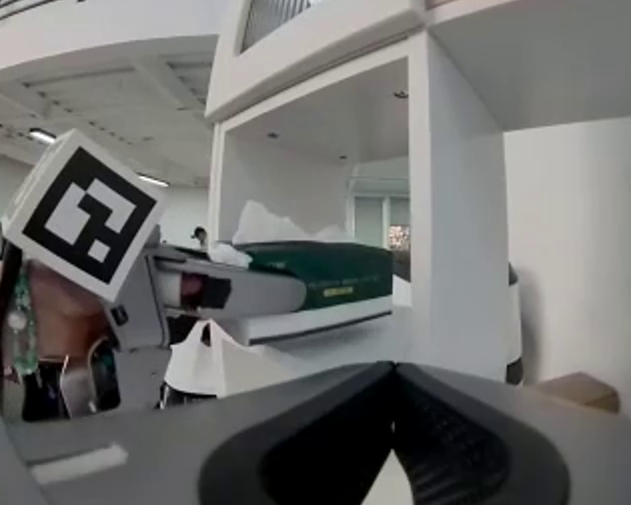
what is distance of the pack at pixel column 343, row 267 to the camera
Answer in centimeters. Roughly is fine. 26 cm
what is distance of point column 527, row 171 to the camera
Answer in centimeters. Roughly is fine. 96 cm
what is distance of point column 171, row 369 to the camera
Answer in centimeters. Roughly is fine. 90 cm
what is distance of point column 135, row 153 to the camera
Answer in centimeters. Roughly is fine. 461 cm
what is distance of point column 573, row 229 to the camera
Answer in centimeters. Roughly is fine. 74 cm
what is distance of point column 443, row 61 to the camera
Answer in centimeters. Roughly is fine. 18 cm
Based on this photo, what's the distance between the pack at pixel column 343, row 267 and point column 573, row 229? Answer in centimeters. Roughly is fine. 94 cm
